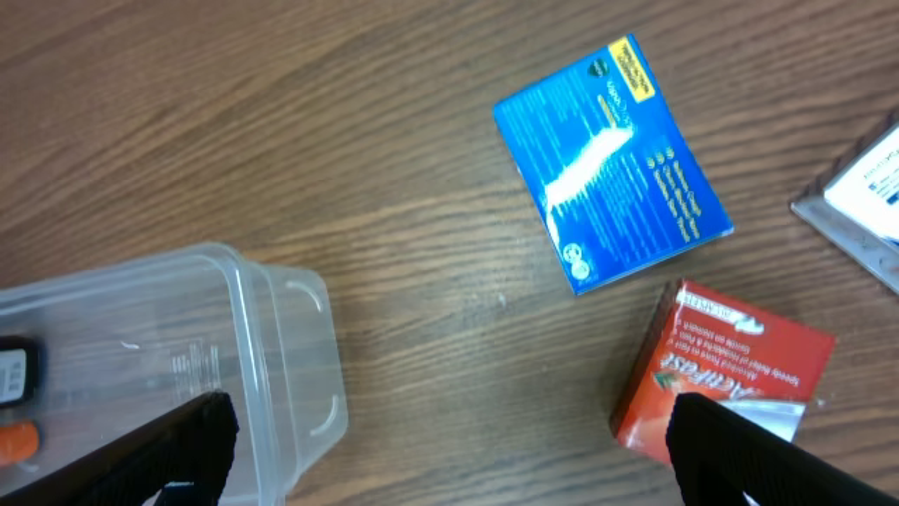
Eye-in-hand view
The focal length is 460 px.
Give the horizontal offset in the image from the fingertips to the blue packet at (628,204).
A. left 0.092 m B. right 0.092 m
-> B
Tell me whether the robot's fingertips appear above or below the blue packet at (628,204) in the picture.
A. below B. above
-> A
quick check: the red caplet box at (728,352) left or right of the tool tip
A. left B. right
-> B
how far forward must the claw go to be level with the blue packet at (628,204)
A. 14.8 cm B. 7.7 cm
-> A
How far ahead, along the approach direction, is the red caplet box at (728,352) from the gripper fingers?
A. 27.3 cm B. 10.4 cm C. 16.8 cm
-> B
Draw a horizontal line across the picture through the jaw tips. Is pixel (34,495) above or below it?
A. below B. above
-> A
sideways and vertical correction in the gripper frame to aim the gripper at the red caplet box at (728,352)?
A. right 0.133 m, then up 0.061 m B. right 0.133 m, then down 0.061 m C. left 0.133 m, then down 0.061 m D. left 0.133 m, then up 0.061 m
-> B
